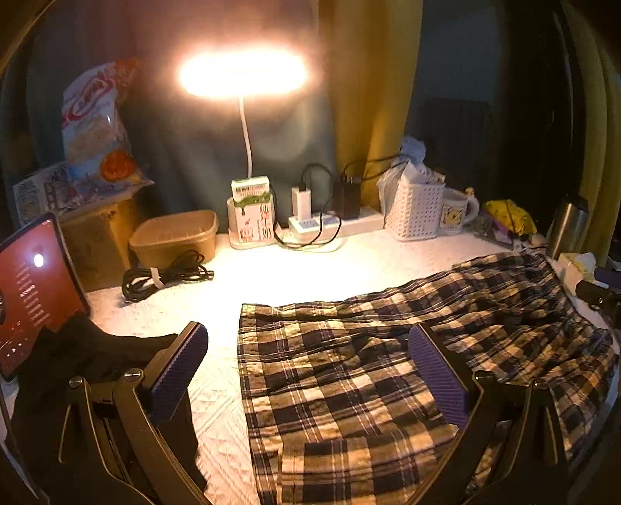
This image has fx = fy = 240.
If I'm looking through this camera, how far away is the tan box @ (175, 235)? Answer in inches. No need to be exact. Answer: roughly 14 inches
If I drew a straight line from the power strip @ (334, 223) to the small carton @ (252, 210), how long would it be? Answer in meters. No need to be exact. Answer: roughly 0.15 meters
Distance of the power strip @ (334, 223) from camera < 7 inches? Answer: no
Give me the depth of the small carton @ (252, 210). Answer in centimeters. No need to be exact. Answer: roughly 39 centimeters
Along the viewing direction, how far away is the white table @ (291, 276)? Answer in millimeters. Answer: roughly 347 millimeters
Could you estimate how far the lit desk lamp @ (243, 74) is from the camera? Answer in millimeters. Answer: roughly 236 millimeters
